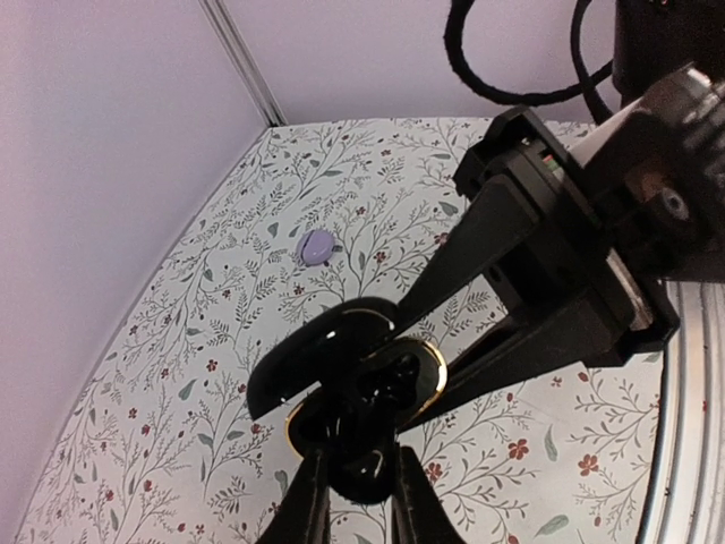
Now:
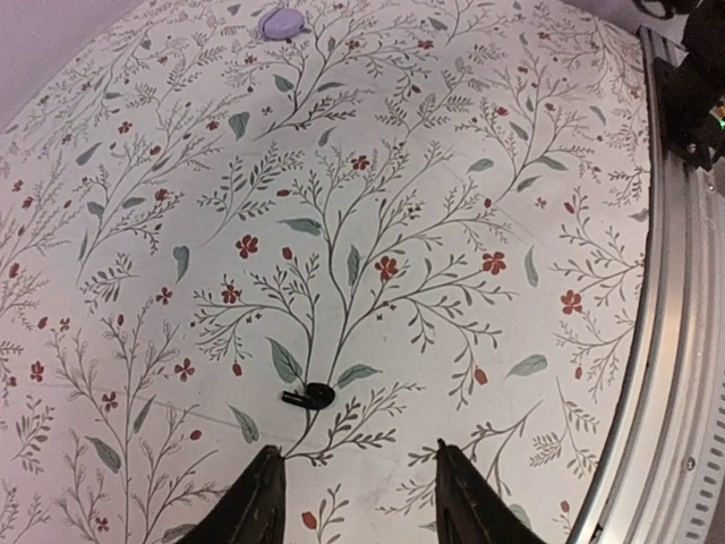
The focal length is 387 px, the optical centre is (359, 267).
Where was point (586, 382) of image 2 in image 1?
[605, 527]
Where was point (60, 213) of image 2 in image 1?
[177, 442]
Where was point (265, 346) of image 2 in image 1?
[353, 539]
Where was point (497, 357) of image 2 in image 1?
[526, 524]
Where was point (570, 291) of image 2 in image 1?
[587, 455]
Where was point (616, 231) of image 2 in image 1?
[630, 383]
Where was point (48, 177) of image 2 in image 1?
[157, 408]
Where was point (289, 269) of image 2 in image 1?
hidden
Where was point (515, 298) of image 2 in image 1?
[538, 475]
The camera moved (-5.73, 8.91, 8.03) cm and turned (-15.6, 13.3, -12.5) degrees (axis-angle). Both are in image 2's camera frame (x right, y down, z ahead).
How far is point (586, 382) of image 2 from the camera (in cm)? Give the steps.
In image 1: (605, 527)
Lens distortion: too large to triangulate
Depth by eye: about 21.7 cm
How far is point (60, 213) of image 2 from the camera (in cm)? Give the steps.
In image 1: (177, 442)
Lens distortion: too large to triangulate
Depth by eye: about 27.3 cm
